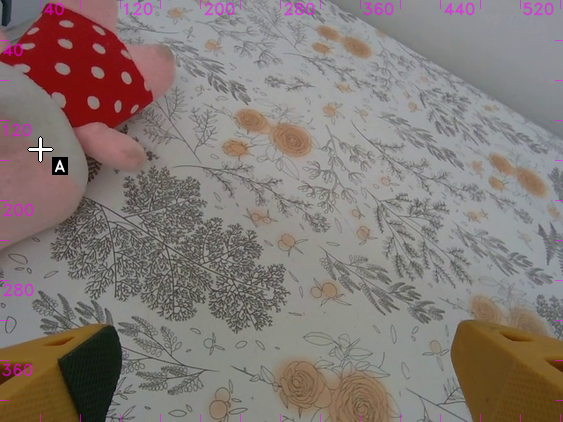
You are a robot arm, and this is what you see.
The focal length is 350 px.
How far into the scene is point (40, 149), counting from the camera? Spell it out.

Eighteen centimetres

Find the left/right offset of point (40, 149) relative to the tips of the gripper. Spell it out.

Left: thirteen centimetres

